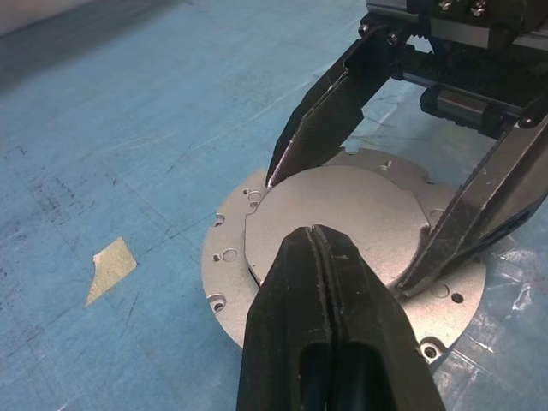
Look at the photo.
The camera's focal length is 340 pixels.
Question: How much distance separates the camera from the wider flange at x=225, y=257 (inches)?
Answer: About 4.8 inches from the camera.

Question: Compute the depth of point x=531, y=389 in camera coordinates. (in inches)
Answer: Looks like 4.5 inches.

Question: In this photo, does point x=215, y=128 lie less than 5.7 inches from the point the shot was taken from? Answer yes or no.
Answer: no

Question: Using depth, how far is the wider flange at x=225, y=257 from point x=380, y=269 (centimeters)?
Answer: Estimated: 5.4 centimeters.

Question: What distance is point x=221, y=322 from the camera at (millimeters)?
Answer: Somewhere near 108 millimeters.

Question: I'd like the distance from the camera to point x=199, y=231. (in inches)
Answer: It's about 7.0 inches away.

